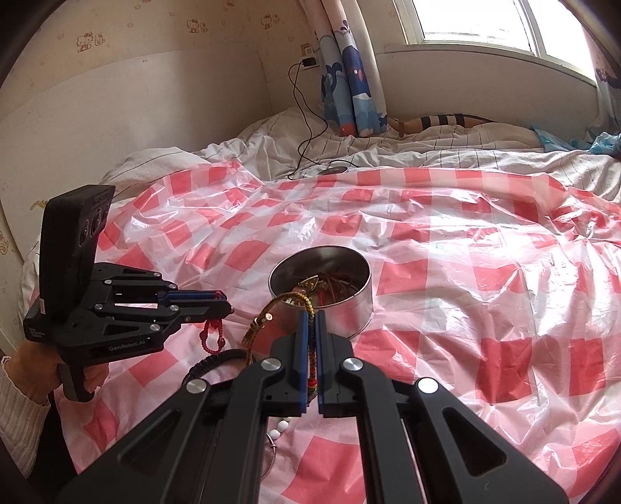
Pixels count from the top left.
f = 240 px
- Could you estimate how far pixel (402, 145) is from the camera (centimetres)?
- 68.8 centimeters.
- How far is pixel (227, 112) located from pixel (221, 109) (centimetres)?
- 3.9 centimeters.
- Please compute the straight-line distance between pixel (402, 145) and pixel (177, 220). Measure in centimetres.
- 69.6 centimeters.
- between pixel (227, 112) and pixel (401, 368) which is further from camera
- Pixel (227, 112).
